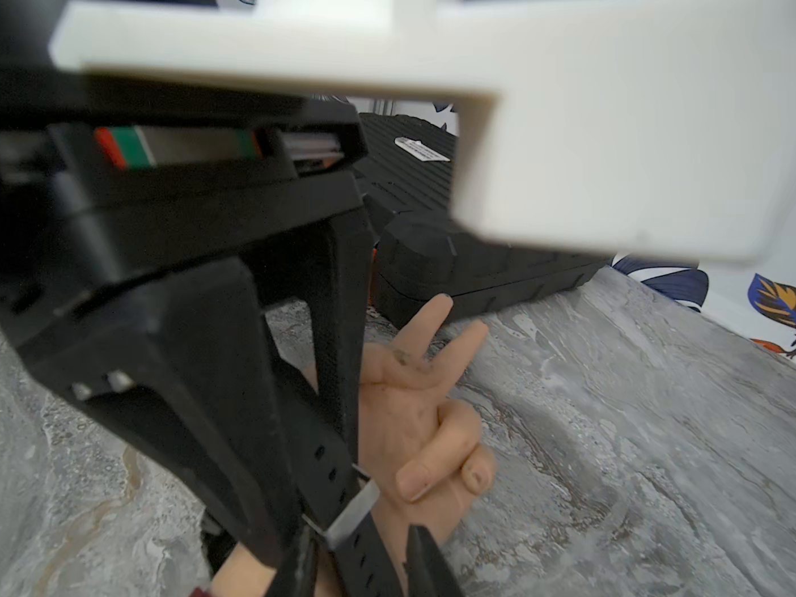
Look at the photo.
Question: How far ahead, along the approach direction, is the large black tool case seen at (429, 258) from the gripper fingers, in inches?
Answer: about 8.0 in

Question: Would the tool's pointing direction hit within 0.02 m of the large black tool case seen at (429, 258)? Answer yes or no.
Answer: no

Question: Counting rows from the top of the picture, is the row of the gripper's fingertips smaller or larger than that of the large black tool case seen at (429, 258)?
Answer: larger

